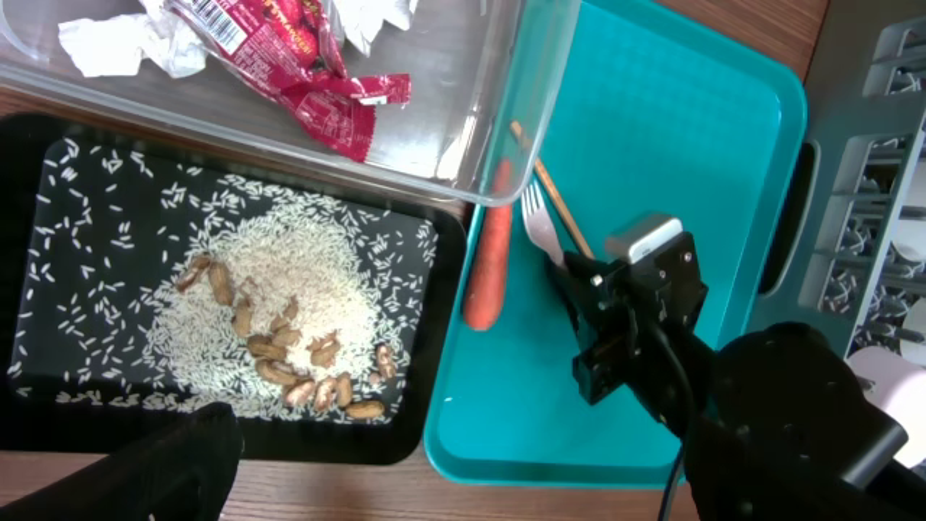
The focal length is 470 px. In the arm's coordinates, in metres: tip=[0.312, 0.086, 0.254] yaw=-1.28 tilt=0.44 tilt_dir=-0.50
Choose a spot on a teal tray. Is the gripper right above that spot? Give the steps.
Teal tray: pixel (680, 120)
Where the gripper would land: (348, 256)
Error right in the image ≈ 0.288 m
Error up in the image ≈ 0.111 m
Image right, in the arm's axes = (cos(yaw), sin(yaw)) = (cos(-1.28), sin(-1.28)) = (0.287, -0.958)
Image up, in the arm's axes = (-sin(yaw), cos(yaw)) = (0.958, 0.287)
Move = error right × image right + error up × image up = 0.288 × (0.287, -0.958) + 0.111 × (0.958, 0.287) = (0.189, -0.244) m
Target = tip + move = (0.312, 0.086) + (0.189, -0.244) = (0.501, -0.158) m
Length of the move = √(0.189² + (-0.244)²) = 0.309 m
Lined up (within 0.02 m)? 0.309 ≥ 0.02, so no
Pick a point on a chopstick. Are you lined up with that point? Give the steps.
Chopstick: pixel (515, 125)
Where the gripper would land: (348, 256)
Error right in the image ≈ 0.104 m
Error up in the image ≈ 0.091 m
Image right, in the arm's axes = (cos(yaw), sin(yaw)) = (cos(-1.28), sin(-1.28)) = (0.287, -0.958)
Image up, in the arm's axes = (-sin(yaw), cos(yaw)) = (0.958, 0.287)
Move = error right × image right + error up × image up = 0.104 × (0.287, -0.958) + 0.091 × (0.958, 0.287) = (0.117, -0.074) m
Target = tip + move = (0.312, 0.086) + (0.117, -0.074) = (0.429, 0.012) m
Length of the move = √(0.117² + (-0.074)²) = 0.138 m
Lined up (within 0.02 m)? 0.138 ≥ 0.02, so no
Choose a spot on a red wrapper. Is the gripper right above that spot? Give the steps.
Red wrapper: pixel (271, 36)
Where the gripper would land: (348, 256)
Error right in the image ≈ -0.043 m
Error up in the image ≈ 0.135 m
Image right, in the arm's axes = (cos(yaw), sin(yaw)) = (cos(-1.28), sin(-1.28)) = (0.287, -0.958)
Image up, in the arm's axes = (-sin(yaw), cos(yaw)) = (0.958, 0.287)
Move = error right × image right + error up × image up = -0.043 × (0.287, -0.958) + 0.135 × (0.958, 0.287) = (0.117, 0.080) m
Target = tip + move = (0.312, 0.086) + (0.117, 0.080) = (0.429, 0.166) m
Length of the move = √(0.117² + 0.080²) = 0.142 m
Lined up (within 0.02 m)? 0.142 ≥ 0.02, so no
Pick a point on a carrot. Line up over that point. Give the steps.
Carrot: pixel (483, 303)
Where the gripper would land: (348, 256)
Error right in the image ≈ 0.096 m
Error up in the image ≈ -0.035 m
Image right, in the arm's axes = (cos(yaw), sin(yaw)) = (cos(-1.28), sin(-1.28)) = (0.287, -0.958)
Image up, in the arm's axes = (-sin(yaw), cos(yaw)) = (0.958, 0.287)
Move = error right × image right + error up × image up = 0.096 × (0.287, -0.958) + (-0.035) × (0.958, 0.287) = (-0.006, -0.102) m
Target = tip + move = (0.312, 0.086) + (-0.006, -0.102) = (0.306, -0.016) m
Length of the move = √((-0.006)² + (-0.102)²) = 0.102 m
Lined up to begin with (within 0.02 m)? 0.102 ≥ 0.02, so no
